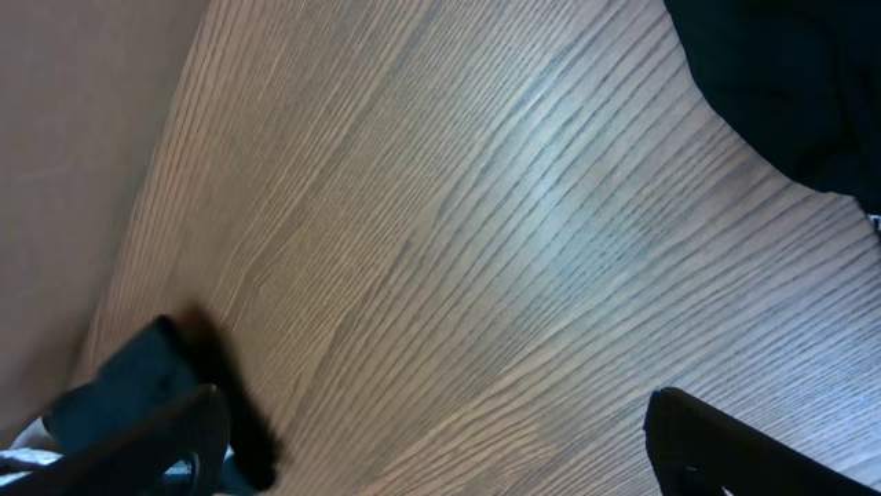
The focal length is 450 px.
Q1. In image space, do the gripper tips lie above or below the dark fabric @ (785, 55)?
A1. below

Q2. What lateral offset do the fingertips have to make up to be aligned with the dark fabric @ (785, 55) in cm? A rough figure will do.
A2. 17 cm to the right

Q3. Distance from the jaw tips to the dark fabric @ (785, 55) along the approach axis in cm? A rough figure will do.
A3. 17 cm

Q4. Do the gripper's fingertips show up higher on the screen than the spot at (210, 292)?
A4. no

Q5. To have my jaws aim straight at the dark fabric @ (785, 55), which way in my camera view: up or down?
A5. up

